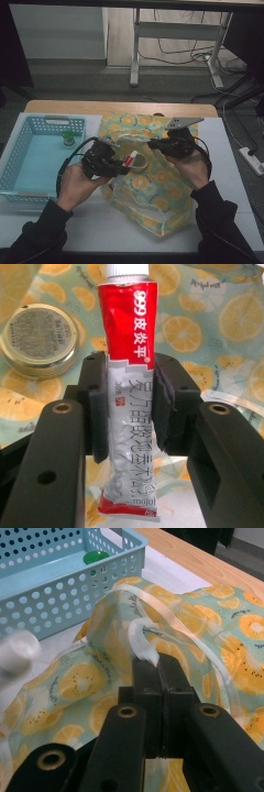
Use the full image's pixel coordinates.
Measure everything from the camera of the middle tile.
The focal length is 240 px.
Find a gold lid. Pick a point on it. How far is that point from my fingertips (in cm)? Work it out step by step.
Where the fingertips would meet: at (122, 385), depth ≈ 10.8 cm
Gold lid: at (37, 340), depth ≈ 20.3 cm
Ahead = object depth − fingertip depth = 20.3 − 10.8 = 9.5 cm
Right of the fingertips ≈ -6.8 cm
Down from the fingertips ≈ -4.3 cm
Total distance = √(ahead² + right² + down²) = √(9.5² + (-6.8)² + (-4.3)²) = 12.4 cm
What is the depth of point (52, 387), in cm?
21.4
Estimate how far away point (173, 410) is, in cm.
8.2
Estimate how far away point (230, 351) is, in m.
0.26
